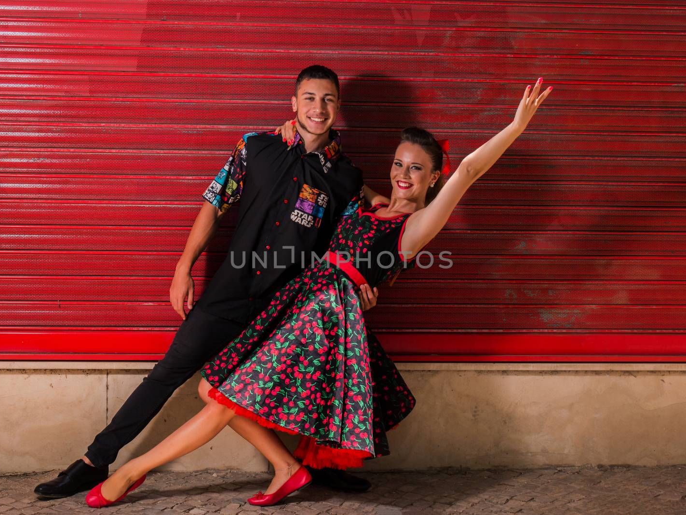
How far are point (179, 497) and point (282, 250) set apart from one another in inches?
59.3

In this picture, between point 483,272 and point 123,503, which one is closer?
point 123,503

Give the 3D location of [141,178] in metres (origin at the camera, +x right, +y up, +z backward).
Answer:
(-1.24, 0.49, -3.97)

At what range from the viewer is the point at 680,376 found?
4186 millimetres

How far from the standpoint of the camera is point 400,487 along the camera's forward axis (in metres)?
3.86

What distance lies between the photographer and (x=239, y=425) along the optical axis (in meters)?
3.52

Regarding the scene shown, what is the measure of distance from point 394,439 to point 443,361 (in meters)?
0.58

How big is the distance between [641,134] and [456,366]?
6.23 ft

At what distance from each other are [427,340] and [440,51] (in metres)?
1.82

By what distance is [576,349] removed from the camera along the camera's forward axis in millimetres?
4195

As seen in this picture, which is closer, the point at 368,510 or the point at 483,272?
the point at 368,510

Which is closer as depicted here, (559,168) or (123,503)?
(123,503)

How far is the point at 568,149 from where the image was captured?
13.5 feet

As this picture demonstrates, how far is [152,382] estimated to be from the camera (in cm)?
359

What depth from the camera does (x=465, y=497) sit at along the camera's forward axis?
3.71 m

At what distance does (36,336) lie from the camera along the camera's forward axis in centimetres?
397

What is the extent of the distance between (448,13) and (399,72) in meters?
0.47

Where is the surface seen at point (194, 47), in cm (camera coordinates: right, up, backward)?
(-91, 128, -394)

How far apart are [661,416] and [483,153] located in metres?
2.39

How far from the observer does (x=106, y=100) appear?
3932 mm

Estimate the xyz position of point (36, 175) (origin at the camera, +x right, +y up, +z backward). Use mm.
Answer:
(-1882, 503, -3944)
